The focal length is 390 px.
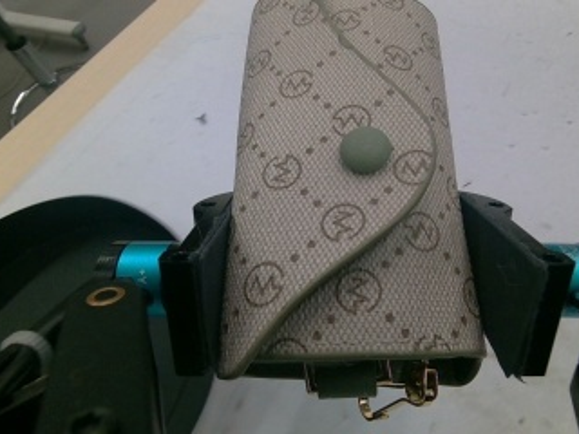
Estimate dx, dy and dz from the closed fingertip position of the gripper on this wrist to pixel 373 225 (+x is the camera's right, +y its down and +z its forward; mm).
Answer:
(-2, -6, -47)

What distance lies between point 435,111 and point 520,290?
0.04 metres

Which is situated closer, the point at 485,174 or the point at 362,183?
the point at 362,183

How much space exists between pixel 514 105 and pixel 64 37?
1.67 meters

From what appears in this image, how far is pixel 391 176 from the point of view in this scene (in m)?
0.07

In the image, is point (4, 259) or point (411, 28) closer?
point (411, 28)

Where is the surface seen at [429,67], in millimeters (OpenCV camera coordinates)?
(34, -36, 93)

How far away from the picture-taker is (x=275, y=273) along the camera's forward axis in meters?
0.07

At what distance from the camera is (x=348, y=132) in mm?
75

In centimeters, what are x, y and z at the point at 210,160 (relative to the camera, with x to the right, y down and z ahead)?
(-5.1, -3.7, 25.9)

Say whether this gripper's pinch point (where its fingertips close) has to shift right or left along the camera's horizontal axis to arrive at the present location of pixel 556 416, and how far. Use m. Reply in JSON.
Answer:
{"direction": "right", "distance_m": 0.097}

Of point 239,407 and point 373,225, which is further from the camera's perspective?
point 239,407

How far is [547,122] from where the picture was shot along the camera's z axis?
237mm

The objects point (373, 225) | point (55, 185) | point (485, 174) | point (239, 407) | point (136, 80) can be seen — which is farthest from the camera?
point (136, 80)

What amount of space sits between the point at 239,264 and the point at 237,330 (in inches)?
0.44

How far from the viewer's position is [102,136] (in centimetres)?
28.4

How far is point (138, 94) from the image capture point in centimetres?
30.2

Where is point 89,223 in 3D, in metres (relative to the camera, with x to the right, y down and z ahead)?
(-0.114, 0.004, 0.232)

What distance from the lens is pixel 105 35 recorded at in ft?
4.87

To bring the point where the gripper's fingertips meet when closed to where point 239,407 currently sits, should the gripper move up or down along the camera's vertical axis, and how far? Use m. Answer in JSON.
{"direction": "down", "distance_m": 0.080}

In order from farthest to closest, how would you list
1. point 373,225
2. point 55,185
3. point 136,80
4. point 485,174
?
point 136,80 → point 55,185 → point 485,174 → point 373,225

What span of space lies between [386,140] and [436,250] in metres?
0.02

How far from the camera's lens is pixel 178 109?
0.29 m

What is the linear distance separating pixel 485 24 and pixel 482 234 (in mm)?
291

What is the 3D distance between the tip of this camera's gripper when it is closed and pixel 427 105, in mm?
45

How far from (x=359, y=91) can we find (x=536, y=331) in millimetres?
54

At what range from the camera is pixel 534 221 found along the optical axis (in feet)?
0.67
